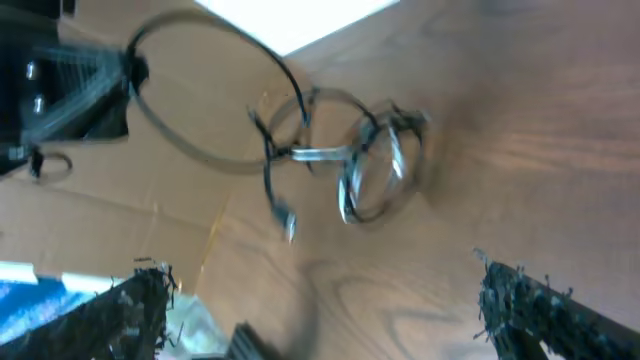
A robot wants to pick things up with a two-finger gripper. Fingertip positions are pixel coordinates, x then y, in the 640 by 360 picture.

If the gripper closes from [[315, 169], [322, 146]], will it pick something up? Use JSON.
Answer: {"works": true}

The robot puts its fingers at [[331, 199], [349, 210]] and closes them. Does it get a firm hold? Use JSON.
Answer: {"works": false, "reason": "slips"}

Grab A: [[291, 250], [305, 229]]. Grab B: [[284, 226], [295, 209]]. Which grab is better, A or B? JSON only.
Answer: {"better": "B", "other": "misses"}

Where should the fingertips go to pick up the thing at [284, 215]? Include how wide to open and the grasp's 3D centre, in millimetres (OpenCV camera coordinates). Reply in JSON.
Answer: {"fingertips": [[285, 236], [301, 211]], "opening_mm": 65, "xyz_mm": [-49, 94, 671]}

